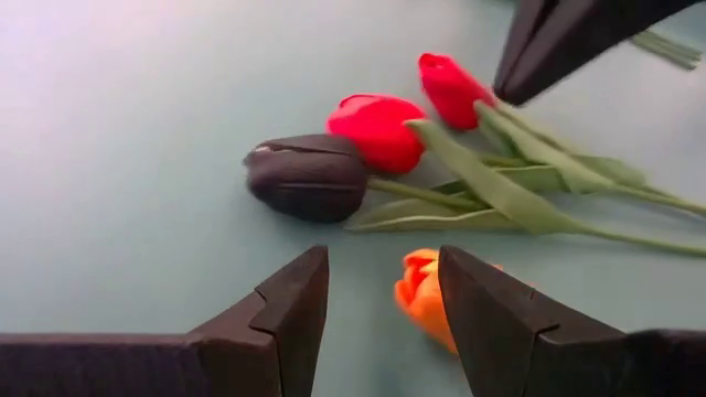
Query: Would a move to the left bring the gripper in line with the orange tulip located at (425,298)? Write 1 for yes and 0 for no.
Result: 0
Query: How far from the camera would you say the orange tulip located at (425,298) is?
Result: ~11 cm
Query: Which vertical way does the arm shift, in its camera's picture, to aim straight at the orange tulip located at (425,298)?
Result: Down
